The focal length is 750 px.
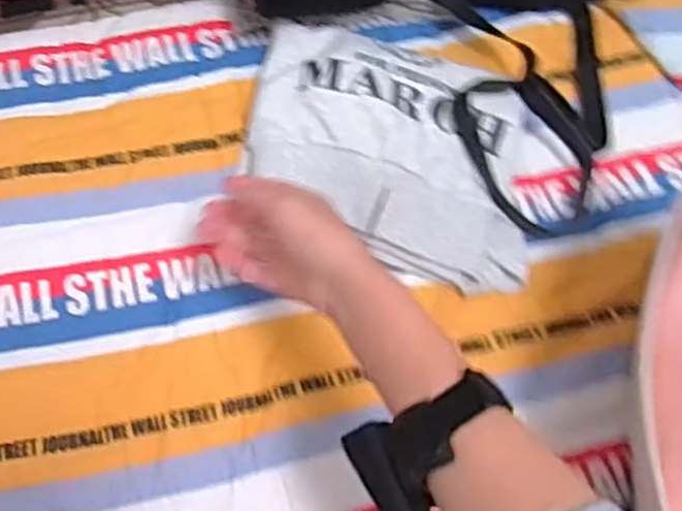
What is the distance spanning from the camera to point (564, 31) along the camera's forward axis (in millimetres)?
869

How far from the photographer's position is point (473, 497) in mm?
421

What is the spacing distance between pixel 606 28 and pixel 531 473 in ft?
1.998

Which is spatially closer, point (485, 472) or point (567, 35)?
point (485, 472)

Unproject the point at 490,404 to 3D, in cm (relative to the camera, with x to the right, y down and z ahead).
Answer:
(7.3, 7.6, 44.2)

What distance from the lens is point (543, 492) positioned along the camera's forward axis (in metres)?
0.407

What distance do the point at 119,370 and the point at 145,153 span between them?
21.0 centimetres

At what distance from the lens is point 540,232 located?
764mm

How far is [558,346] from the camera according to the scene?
0.734 m

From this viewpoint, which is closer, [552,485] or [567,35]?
[552,485]

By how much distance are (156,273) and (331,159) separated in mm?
193

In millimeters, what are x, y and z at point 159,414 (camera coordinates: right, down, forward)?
(-153, 131, 624)

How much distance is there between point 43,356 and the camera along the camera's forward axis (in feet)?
2.024

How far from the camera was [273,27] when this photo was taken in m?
0.765

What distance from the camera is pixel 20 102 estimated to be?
26.86 inches

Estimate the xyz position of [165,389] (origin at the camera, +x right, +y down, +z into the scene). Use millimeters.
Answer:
(-150, 112, 632)

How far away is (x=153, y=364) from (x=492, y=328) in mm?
309

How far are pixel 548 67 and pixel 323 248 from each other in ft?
1.579

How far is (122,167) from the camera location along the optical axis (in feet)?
2.244

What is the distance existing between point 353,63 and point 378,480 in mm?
407
